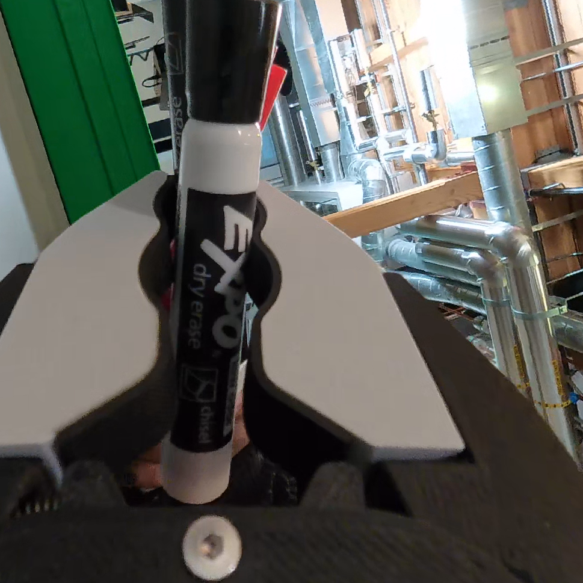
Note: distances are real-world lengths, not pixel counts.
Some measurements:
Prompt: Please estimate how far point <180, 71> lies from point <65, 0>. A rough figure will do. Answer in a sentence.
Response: Measured point to point, point <180, 71> and point <65, 0> are 41 cm apart.

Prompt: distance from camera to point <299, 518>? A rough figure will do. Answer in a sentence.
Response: The distance from the camera to point <299, 518> is 6 cm.

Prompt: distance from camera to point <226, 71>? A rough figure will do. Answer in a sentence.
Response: In camera coordinates, point <226, 71> has a depth of 8 cm.

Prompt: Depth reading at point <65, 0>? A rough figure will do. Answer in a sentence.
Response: Along the camera's viewing axis, point <65, 0> is 39 cm out.

